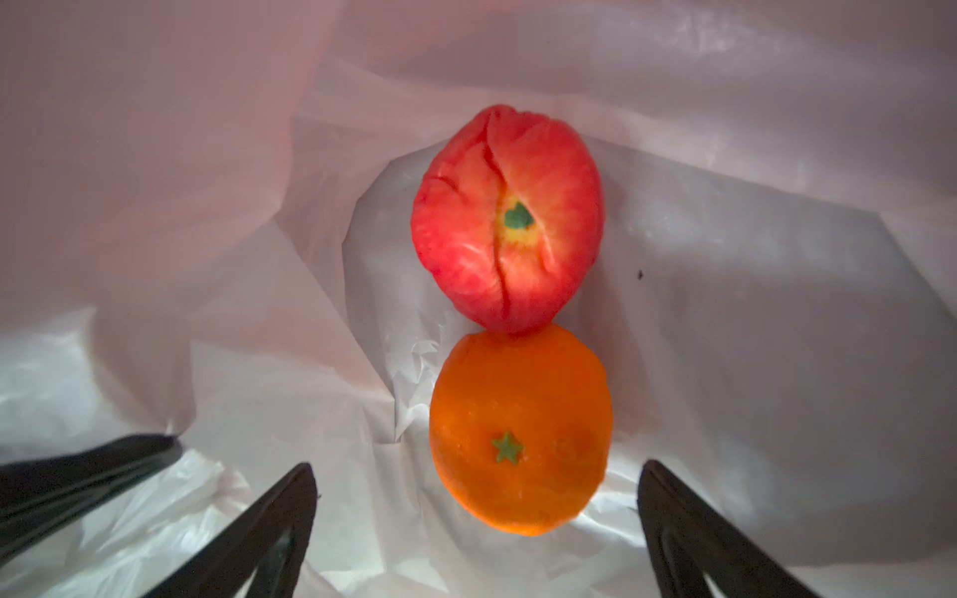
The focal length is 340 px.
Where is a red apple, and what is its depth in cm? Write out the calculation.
Location: (510, 204)
Edges: (445, 293), (580, 139)
Span in pixels = √((580 − 445)² + (293 − 139)²) = 205 px
Real span ≈ 6.6 cm
Depth = focal length × real span / span in pixels = 340 × 6.6 / 205 = 10.9 cm
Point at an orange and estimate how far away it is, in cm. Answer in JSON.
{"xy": [520, 414], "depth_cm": 10.9}
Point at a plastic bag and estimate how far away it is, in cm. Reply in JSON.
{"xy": [765, 213], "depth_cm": 13.3}
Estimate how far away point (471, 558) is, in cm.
16.7
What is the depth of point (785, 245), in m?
0.13
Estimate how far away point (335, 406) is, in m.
0.20
